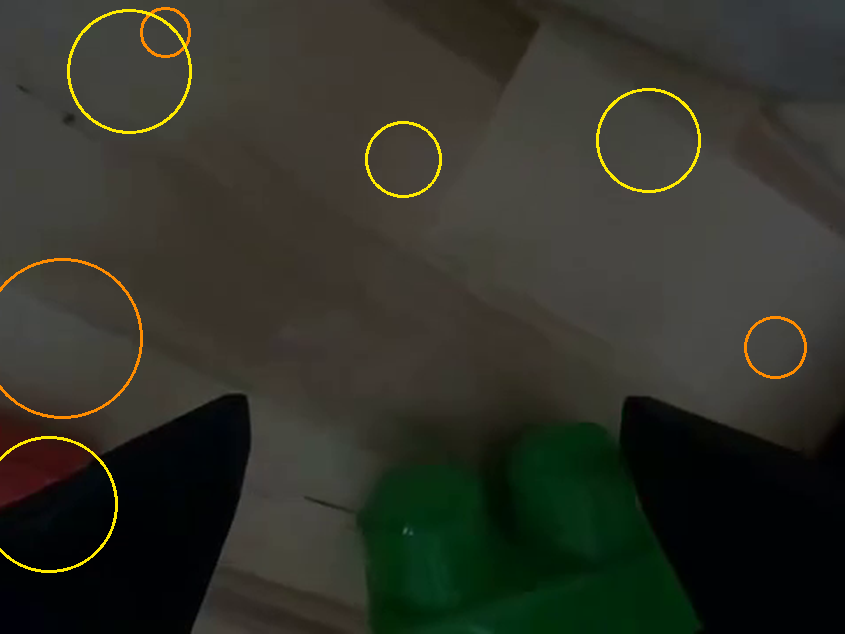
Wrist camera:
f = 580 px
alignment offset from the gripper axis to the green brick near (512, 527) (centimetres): 1.4 to the right; 2.0 down
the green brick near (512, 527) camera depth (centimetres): 11.0
